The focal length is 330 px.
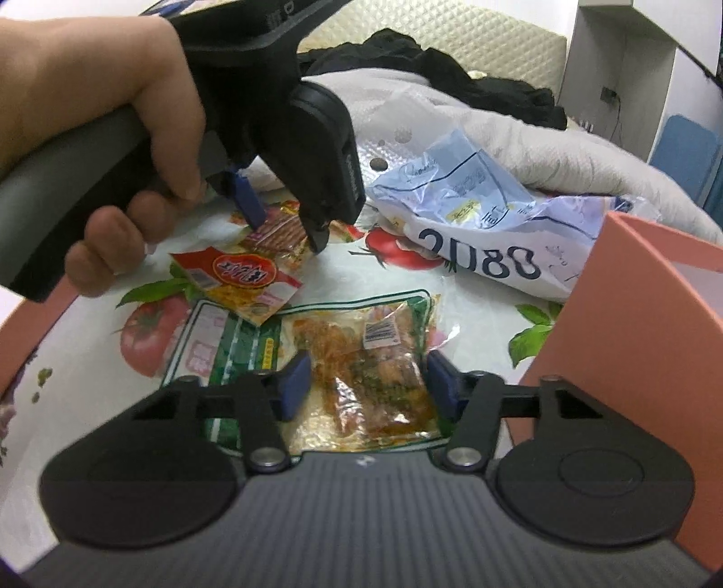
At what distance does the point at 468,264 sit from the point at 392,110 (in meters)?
0.214

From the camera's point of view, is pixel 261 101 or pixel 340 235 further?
pixel 340 235

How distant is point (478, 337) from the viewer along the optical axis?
21.5 cm

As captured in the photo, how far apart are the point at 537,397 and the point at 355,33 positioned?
1787 millimetres

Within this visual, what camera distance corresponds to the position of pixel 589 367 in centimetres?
10.3

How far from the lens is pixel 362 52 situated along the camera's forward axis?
66.5 cm

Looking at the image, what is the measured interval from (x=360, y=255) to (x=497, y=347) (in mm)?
126

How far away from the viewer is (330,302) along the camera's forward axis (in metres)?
0.222

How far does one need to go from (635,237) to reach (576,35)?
2.063m

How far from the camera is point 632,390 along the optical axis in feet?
0.258

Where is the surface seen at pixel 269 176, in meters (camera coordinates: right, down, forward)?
(-0.089, -0.095, 0.290)

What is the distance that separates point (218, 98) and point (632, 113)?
6.854 feet

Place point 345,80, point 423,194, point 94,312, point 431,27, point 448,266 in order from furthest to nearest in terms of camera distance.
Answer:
point 431,27 → point 345,80 → point 423,194 → point 448,266 → point 94,312

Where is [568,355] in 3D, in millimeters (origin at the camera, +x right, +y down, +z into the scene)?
(82, 31, 117)

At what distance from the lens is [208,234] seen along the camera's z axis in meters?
0.267

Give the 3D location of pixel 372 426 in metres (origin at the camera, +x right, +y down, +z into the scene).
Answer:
(0.002, 0.061, 0.131)

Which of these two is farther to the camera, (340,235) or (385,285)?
(340,235)

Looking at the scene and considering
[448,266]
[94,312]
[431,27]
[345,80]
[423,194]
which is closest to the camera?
[94,312]

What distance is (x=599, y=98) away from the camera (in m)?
1.405

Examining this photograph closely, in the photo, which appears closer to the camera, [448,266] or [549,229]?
[549,229]

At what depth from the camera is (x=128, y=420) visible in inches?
2.28

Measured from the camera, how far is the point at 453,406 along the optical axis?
9.2 centimetres

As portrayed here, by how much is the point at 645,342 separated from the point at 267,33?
183 millimetres
